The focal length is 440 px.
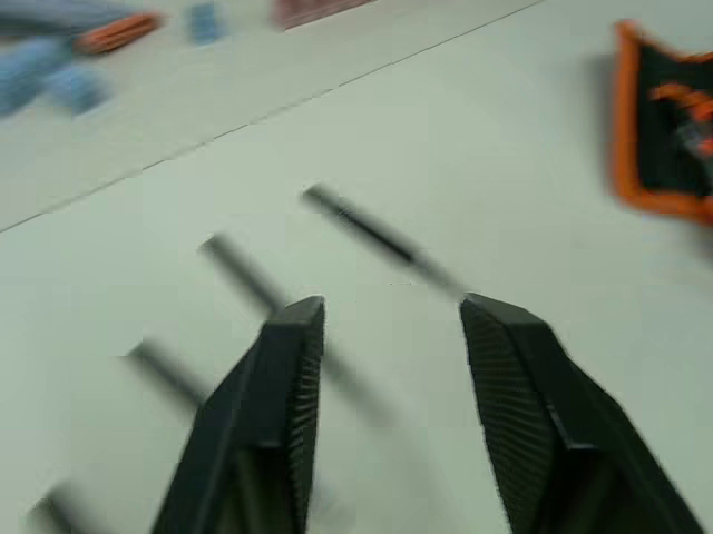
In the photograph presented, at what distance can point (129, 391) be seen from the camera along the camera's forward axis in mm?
155

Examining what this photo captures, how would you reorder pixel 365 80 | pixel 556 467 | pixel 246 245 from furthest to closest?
1. pixel 365 80
2. pixel 246 245
3. pixel 556 467

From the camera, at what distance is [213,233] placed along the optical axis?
204 millimetres

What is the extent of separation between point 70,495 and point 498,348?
0.449 ft

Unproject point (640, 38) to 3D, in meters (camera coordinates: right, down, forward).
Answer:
(0.174, -0.140, 0.266)

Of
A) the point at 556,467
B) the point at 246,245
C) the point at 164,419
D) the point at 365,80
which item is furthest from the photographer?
the point at 365,80

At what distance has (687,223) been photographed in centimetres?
19.1

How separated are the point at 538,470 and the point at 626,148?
21.8 cm

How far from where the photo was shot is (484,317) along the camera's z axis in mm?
85

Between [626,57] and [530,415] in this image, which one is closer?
[530,415]

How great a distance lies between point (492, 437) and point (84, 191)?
9.05 inches

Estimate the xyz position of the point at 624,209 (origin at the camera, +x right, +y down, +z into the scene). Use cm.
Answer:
(12.1, -2.6, 19.7)

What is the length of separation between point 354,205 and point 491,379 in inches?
5.64

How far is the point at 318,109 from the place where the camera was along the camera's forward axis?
27.0 centimetres

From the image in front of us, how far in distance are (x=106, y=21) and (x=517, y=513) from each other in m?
0.423

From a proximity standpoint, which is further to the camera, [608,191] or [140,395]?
[608,191]

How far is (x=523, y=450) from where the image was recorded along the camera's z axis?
6.6cm

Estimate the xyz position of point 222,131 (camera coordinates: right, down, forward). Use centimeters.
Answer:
(-7.6, -7.5, 24.5)

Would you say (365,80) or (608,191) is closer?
(608,191)

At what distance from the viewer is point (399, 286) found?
17.7 cm

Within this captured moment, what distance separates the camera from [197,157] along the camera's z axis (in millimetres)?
245

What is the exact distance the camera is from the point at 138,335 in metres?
0.170

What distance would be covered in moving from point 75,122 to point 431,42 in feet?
0.774
